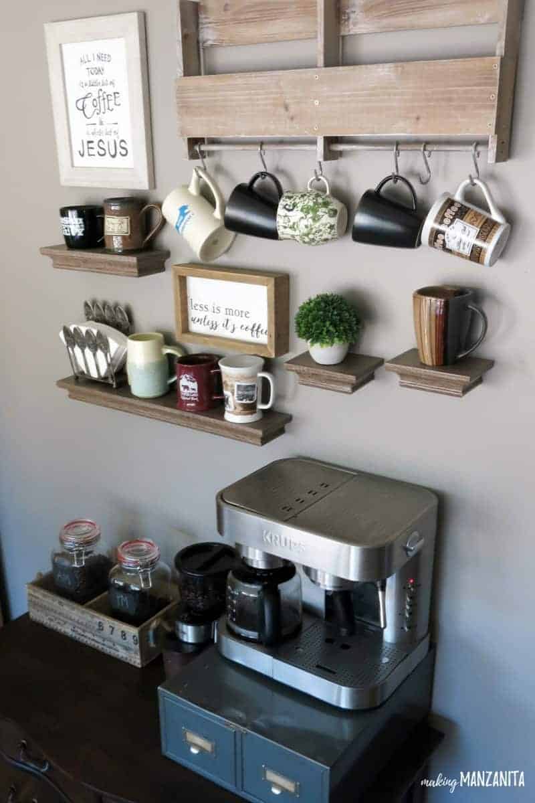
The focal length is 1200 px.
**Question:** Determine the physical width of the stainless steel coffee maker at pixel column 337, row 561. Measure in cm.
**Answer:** About 35.3 centimeters, judging by the image.

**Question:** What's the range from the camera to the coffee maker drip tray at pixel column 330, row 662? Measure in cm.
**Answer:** Roughly 165.1 centimeters.

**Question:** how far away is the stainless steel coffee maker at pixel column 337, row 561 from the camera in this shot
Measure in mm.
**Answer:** Close to 1554 millimeters.

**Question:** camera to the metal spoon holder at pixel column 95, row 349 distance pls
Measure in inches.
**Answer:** Looks like 75.4 inches.

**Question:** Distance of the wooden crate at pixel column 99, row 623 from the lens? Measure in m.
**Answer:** It's roughly 1.876 meters from the lens.

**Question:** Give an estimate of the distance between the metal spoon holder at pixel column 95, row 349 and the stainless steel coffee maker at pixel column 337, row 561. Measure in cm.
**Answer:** ~59.0 centimeters

